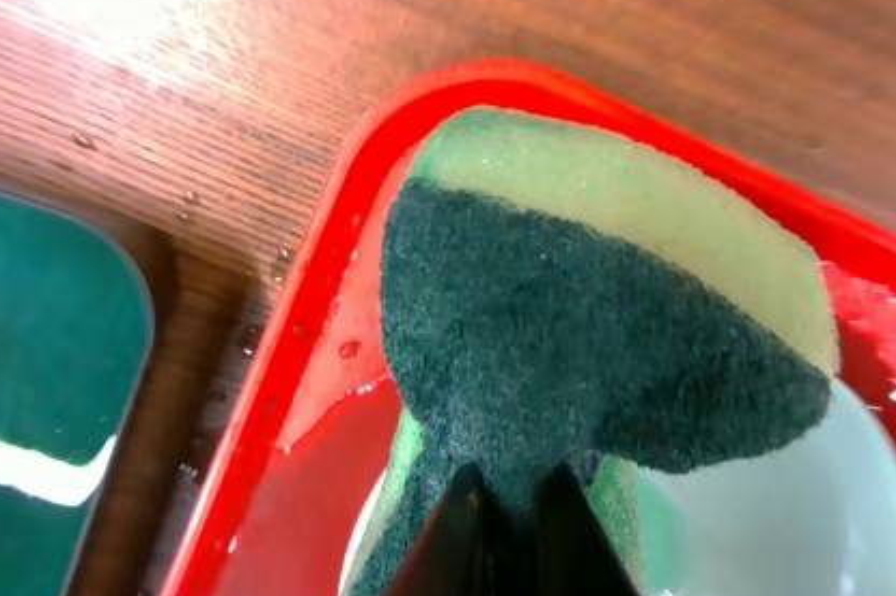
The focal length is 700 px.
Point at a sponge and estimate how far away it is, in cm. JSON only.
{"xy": [610, 336], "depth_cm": 9.3}
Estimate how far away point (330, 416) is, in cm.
21.3
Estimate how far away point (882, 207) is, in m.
0.229
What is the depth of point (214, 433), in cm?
21.1
